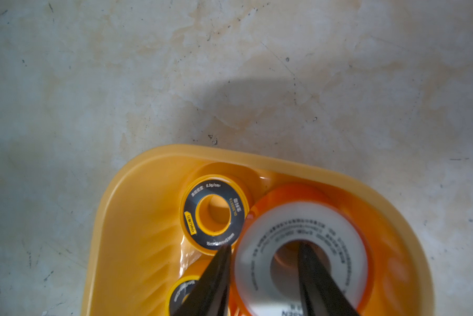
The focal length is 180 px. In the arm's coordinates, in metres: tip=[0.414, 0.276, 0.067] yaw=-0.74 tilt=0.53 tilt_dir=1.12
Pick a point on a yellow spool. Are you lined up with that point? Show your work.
Yellow spool: pixel (216, 202)
Going straight down, the gripper lands at: (259, 255)
Error right in the image ≈ -0.042 m
Error up in the image ≈ 0.016 m
Image right, in the arm's axes = (cos(yaw), sin(yaw)) = (cos(-0.74), sin(-0.74)) = (0.738, -0.674)
Image up, in the arm's axes = (-sin(yaw), cos(yaw)) = (0.674, 0.738)
Move = error right × image right + error up × image up = -0.042 × (0.738, -0.674) + 0.016 × (0.674, 0.738) = (-0.020, 0.040) m
Goal = tip + move = (0.414, 0.276) + (-0.020, 0.040) = (0.394, 0.316) m
Distance to move = √((-0.020)² + 0.040²) = 0.045 m
Lined up (within 0.02 m)? 0.045 ≥ 0.02, so no
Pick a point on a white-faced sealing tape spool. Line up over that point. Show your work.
White-faced sealing tape spool: pixel (297, 221)
Going straight down, the gripper lands at: (259, 255)
Error right in the image ≈ 0.019 m
Error up in the image ≈ 0.020 m
Image right, in the arm's axes = (cos(yaw), sin(yaw)) = (cos(-0.74), sin(-0.74)) = (0.738, -0.674)
Image up, in the arm's axes = (-sin(yaw), cos(yaw)) = (0.674, 0.738)
Move = error right × image right + error up × image up = 0.019 × (0.738, -0.674) + 0.020 × (0.674, 0.738) = (0.028, 0.002) m
Goal = tip + move = (0.414, 0.276) + (0.028, 0.002) = (0.442, 0.278) m
Distance to move = √(0.028² + 0.002²) = 0.028 m
Lined up already (within 0.02 m)? 0.028 ≥ 0.02, so no
